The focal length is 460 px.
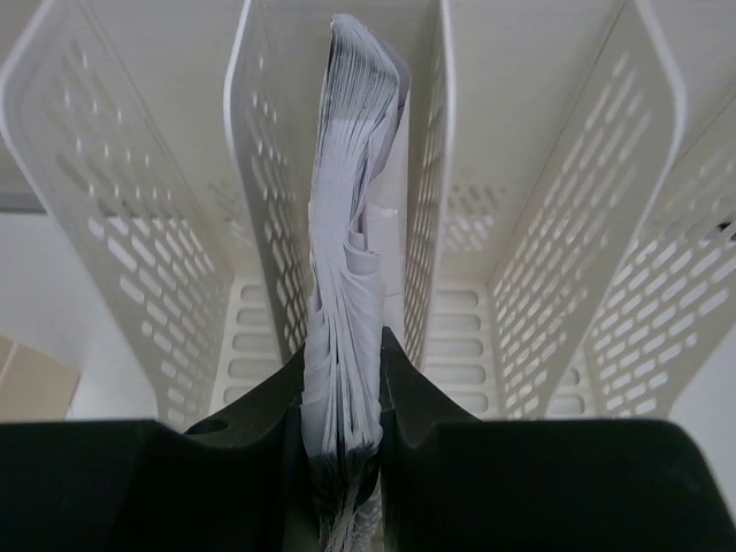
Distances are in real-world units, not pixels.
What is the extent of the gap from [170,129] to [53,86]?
8.0cm

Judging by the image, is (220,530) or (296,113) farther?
(296,113)

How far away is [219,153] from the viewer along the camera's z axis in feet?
0.91

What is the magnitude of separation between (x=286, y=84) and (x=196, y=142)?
7.9 centimetres

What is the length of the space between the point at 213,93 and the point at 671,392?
0.31 meters

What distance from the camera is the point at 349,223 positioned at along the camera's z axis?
0.12m

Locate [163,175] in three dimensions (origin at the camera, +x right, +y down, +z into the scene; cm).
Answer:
(-12.5, -6.3, 27.3)

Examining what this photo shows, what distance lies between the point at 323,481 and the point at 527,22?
7.81 inches

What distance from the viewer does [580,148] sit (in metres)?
0.24

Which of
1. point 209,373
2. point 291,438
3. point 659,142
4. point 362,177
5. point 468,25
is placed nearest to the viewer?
point 291,438

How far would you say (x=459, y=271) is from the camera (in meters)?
0.41

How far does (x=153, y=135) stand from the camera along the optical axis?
25.7 centimetres

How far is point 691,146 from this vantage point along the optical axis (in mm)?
260

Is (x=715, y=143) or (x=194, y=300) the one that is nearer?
(x=715, y=143)

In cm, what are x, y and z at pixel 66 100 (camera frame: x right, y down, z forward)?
(-12.8, -7.5, 18.8)

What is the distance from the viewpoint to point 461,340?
39.5 centimetres

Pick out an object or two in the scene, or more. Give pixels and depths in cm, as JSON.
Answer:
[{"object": "thick booklet", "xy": [351, 207], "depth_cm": 12.2}, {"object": "white file rack", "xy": [564, 231], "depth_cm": 25.9}]

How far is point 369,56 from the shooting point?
133 millimetres
